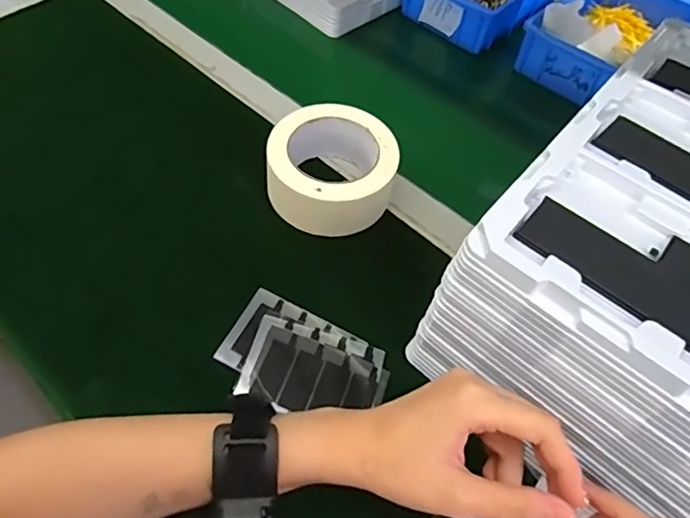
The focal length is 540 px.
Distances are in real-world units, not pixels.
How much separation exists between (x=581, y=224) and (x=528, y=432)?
137 millimetres

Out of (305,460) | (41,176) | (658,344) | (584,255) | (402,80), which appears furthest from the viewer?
(402,80)

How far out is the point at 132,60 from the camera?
53.6 cm

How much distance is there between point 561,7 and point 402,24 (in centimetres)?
18.6

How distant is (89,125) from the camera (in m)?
0.491

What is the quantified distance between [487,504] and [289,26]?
0.621 meters

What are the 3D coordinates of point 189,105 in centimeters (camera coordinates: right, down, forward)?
(-15.7, -15.6, 51.3)

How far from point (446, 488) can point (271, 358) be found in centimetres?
15.5

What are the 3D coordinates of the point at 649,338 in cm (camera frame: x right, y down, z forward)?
(14.2, 3.5, 27.1)

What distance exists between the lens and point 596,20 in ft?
2.076

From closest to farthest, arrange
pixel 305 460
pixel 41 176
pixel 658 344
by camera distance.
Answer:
1. pixel 658 344
2. pixel 305 460
3. pixel 41 176

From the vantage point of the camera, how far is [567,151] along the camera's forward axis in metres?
0.333

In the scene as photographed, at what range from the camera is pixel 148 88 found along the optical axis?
52.1cm

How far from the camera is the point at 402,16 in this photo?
655 mm

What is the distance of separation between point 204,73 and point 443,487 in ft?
1.457

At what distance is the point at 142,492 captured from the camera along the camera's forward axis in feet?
0.981

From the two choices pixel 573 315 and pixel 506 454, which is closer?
pixel 573 315

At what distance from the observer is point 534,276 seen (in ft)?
0.909

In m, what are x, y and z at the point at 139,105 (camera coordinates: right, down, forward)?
(-0.207, -0.156, 0.509)

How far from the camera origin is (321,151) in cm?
49.5

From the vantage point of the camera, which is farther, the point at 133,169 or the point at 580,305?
the point at 133,169

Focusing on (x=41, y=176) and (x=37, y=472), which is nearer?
(x=37, y=472)
